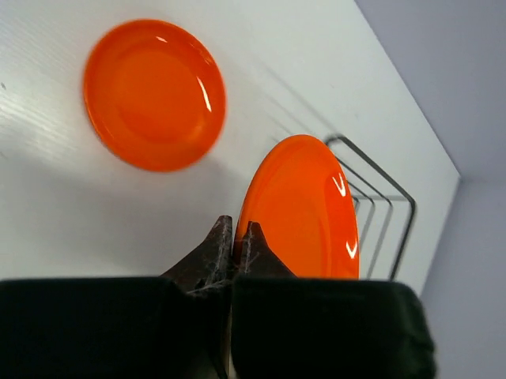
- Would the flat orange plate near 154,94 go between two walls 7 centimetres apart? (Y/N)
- N
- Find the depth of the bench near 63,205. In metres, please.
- 0.289 metres
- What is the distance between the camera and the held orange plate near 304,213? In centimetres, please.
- 19.6 centimetres
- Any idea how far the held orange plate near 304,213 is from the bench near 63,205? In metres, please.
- 0.230 metres
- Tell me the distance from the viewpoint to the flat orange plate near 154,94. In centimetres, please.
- 32.2 centimetres
